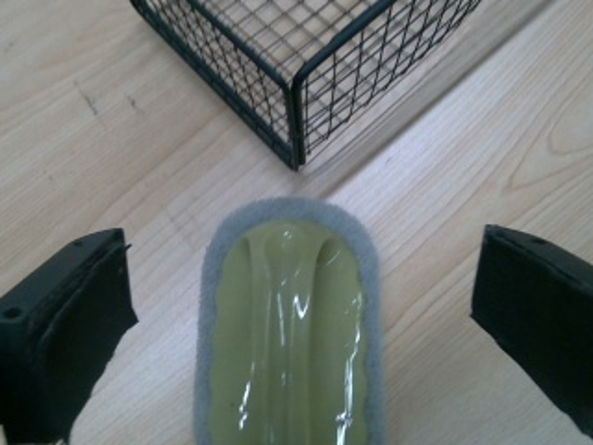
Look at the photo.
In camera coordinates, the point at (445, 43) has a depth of 0.228 meters.
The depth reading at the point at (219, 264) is 0.203 meters.
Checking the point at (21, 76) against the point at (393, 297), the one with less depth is the point at (393, 297).
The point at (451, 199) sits 0.206 meters from the camera.
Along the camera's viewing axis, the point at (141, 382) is 0.190 meters out.
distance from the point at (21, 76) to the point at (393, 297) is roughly 0.255 meters
